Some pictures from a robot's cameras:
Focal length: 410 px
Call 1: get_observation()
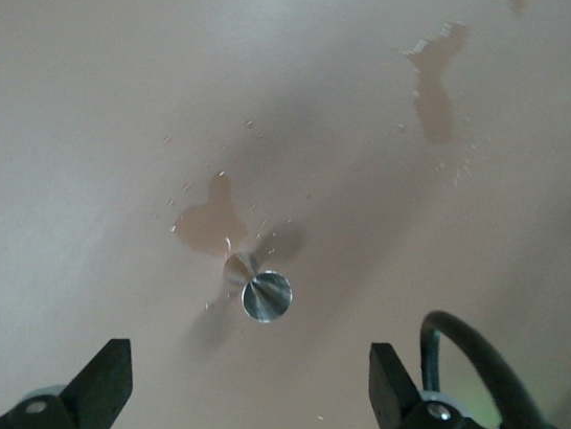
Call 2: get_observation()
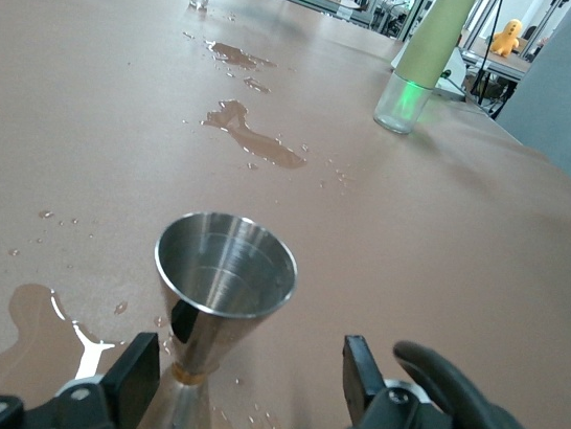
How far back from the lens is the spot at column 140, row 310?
Roughly 24.6 cm from the viewpoint.
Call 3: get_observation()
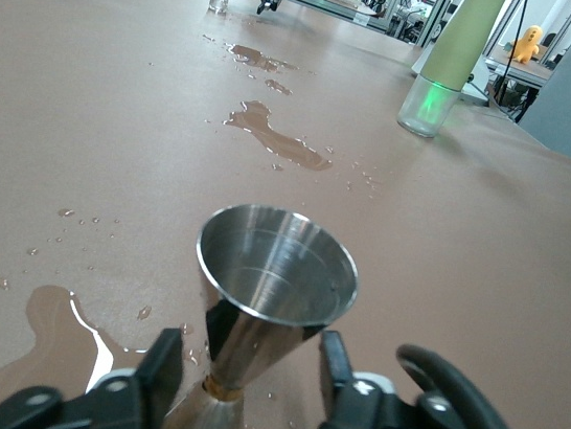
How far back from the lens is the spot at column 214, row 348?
It's 12.6 cm away.
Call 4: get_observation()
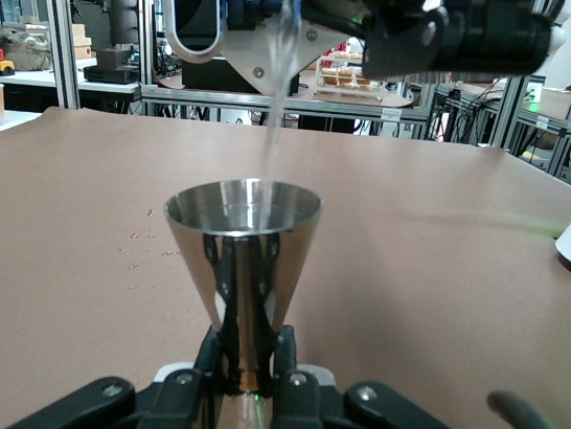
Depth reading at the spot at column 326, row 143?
About 98.6 cm from the camera.
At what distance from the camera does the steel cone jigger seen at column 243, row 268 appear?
Around 10.3 cm.
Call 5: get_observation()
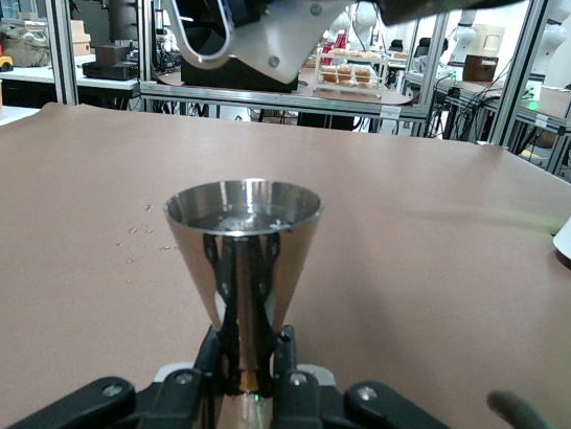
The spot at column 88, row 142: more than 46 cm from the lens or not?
Yes
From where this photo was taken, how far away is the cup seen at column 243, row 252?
Estimated at 10.1 cm.
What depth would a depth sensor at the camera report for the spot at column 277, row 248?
Maybe 10.2 cm.
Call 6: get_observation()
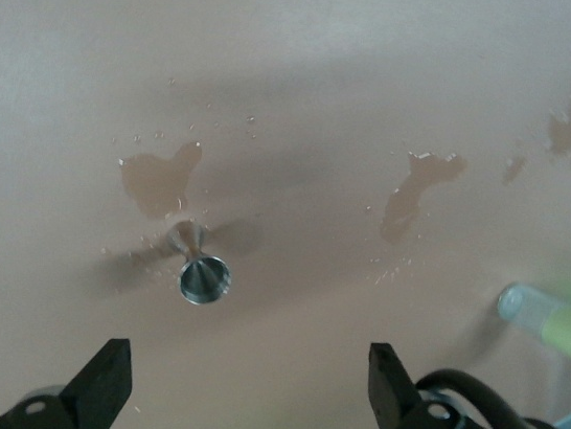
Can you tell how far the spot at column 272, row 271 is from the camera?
53.1 cm or so.
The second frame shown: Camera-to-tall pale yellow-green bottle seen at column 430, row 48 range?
Approximately 62.1 cm.
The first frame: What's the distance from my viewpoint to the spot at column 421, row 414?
The camera is 10.5 cm from the spot at column 421, row 414.
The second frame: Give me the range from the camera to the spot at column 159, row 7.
Estimated at 86.0 cm.
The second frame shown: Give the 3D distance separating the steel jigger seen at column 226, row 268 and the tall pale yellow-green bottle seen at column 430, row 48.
Just about 59.3 cm.
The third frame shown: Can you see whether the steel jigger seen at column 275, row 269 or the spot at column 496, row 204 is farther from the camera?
The spot at column 496, row 204 is deeper.
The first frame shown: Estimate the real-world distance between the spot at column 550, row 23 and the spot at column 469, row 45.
Roughly 15.4 cm.
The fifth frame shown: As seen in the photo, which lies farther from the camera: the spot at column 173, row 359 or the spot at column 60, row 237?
The more distant is the spot at column 60, row 237.
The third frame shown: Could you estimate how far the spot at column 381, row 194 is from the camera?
The depth is 44.5 cm.
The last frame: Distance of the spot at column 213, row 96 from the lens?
Looks like 43.9 cm.
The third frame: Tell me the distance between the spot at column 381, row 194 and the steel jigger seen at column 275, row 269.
33.0 cm
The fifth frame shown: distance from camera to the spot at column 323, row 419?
Around 10.6 cm.
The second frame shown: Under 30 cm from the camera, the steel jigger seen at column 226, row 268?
Yes
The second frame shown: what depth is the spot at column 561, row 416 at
Close to 29.3 cm.
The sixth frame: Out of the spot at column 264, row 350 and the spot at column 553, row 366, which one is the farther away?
The spot at column 553, row 366.
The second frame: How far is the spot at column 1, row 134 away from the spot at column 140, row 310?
Looks like 21.9 cm.
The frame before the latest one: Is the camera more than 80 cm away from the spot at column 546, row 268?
No
